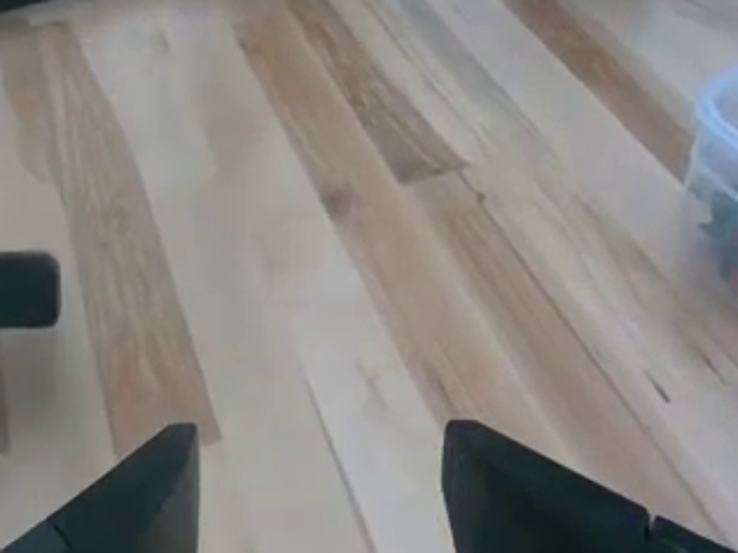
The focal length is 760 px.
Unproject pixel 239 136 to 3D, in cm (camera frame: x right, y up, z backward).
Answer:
(-7.8, 8.3, -44.8)

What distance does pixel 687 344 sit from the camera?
1.164 feet

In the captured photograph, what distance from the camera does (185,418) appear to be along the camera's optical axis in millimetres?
323

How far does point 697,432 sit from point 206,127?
0.30 m

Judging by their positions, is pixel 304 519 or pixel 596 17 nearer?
pixel 304 519

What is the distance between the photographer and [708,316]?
366 millimetres

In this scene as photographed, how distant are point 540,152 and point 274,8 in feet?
0.73

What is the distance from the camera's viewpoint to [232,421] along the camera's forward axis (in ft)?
1.06

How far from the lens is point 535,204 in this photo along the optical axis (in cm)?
41.1

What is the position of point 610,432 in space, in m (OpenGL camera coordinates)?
(0.097, -0.065, -0.325)

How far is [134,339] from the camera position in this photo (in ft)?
1.15

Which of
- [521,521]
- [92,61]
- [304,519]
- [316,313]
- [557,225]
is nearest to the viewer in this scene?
[521,521]

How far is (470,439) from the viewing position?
0.327 ft

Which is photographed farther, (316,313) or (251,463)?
(316,313)

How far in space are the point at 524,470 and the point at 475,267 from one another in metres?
0.30

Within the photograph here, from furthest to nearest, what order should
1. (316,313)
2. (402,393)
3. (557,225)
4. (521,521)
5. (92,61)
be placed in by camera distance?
1. (92,61)
2. (557,225)
3. (316,313)
4. (402,393)
5. (521,521)

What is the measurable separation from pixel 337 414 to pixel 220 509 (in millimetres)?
65

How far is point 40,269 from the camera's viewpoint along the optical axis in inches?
11.42

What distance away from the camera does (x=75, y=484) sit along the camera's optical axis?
0.30 m

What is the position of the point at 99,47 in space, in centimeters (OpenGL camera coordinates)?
(-18.8, 15.9, -51.2)

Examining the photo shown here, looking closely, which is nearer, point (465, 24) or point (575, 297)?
point (575, 297)

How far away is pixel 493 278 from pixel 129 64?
0.29m

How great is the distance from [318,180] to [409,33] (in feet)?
0.49
